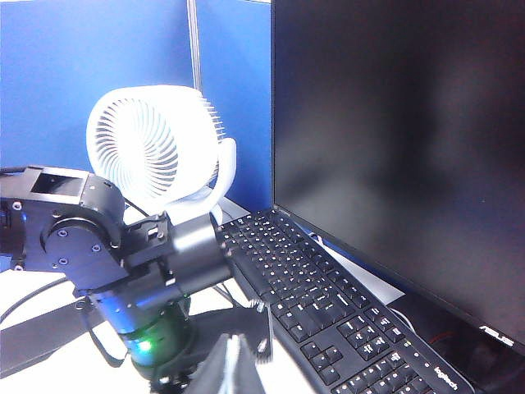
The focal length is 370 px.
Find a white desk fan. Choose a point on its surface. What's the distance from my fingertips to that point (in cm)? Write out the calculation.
Where the fingertips would meet: at (232, 341), depth ≈ 9.6 cm
White desk fan: at (156, 139), depth ≈ 58.9 cm
Forward = object depth − fingertip depth = 58.9 − 9.6 = 49.3 cm
Right of the fingertips ≈ -16.6 cm
Down from the fingertips ≈ -12.5 cm
Straight-line distance = √(forward² + right² + down²) = √(49.3² + (-16.6)² + (-12.5)²) = 53.5 cm
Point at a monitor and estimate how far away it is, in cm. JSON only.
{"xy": [398, 118], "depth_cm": 34.7}
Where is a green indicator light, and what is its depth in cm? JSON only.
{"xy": [144, 346], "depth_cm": 30.7}
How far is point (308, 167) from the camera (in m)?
0.46
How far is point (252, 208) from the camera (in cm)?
83.2
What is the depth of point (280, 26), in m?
0.41
